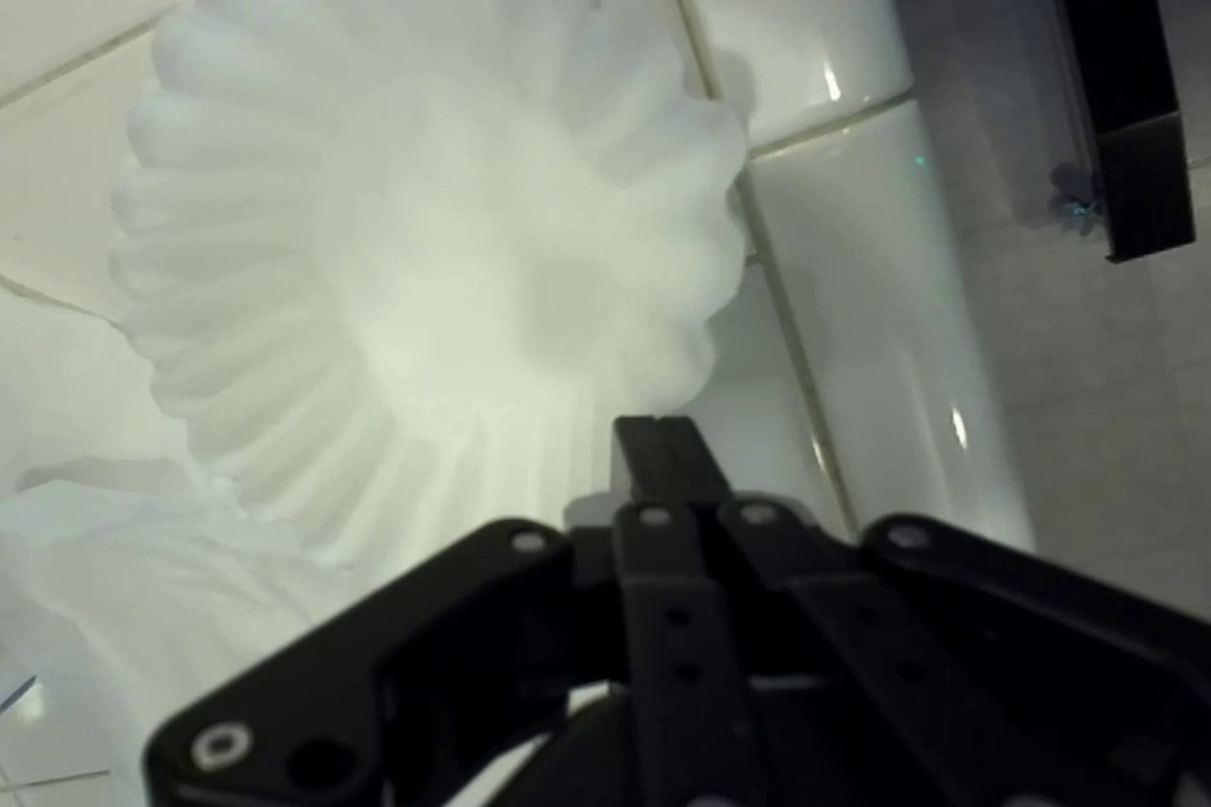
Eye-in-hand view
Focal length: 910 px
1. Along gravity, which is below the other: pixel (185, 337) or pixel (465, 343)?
pixel (465, 343)
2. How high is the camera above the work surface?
around 0.228 m
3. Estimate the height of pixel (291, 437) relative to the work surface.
around 0.054 m
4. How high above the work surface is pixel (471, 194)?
around 0.029 m
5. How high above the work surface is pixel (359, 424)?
around 0.045 m
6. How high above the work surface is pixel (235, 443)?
around 0.062 m
